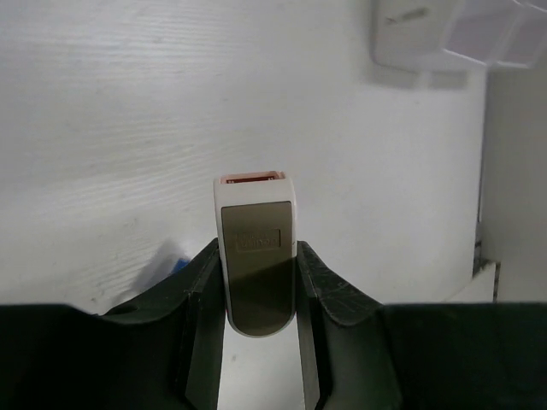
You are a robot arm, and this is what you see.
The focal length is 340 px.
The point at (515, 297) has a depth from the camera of 61.4 centimetres.
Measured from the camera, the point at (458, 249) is 51.9 centimetres away.
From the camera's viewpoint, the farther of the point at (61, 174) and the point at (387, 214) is the point at (387, 214).
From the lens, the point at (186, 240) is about 24.4 centimetres away.
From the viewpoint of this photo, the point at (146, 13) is 20.1 centimetres away.
